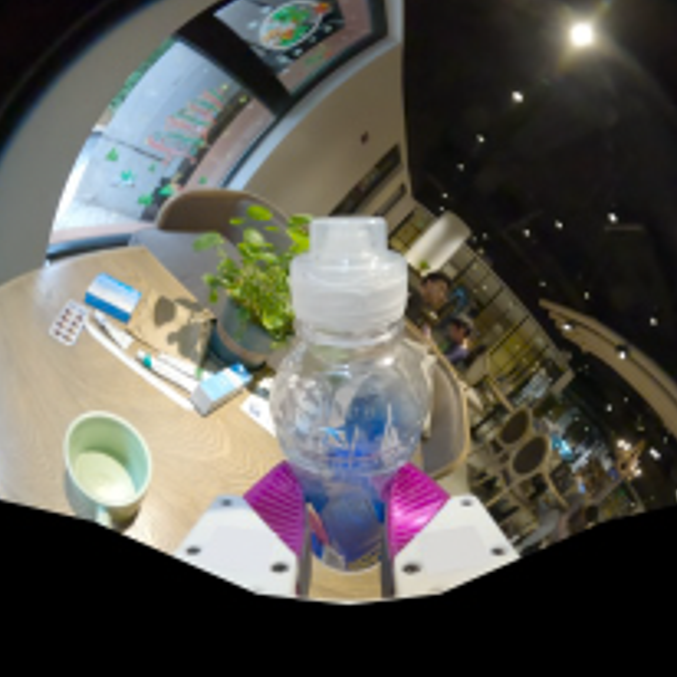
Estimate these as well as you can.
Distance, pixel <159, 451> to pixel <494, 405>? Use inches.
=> 196.3
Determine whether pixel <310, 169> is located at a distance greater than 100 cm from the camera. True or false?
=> true
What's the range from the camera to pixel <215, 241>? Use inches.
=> 16.2
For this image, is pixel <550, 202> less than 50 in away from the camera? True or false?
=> false
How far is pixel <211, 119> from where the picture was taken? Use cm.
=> 98.4
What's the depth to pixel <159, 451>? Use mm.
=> 301
